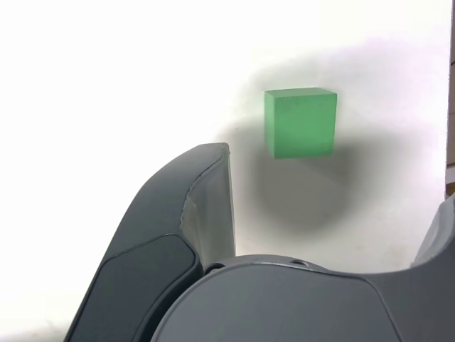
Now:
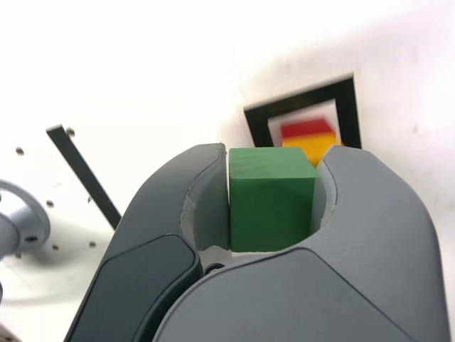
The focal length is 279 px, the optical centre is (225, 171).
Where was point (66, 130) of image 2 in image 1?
out of view
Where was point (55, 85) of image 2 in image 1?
out of view
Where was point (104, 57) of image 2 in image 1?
out of view
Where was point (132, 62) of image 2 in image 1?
out of view
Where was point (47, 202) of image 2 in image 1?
out of view
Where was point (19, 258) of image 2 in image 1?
out of view
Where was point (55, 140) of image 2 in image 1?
out of view
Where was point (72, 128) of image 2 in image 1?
out of view
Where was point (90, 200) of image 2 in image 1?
out of view
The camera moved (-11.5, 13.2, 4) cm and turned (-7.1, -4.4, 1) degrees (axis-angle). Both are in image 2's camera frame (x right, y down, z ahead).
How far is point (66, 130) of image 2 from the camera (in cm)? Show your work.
In image 1: out of view, so can't triangulate
Depth ≈ 27.0 cm
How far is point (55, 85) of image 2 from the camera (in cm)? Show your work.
In image 1: out of view, so can't triangulate
Depth ≈ 24.9 cm
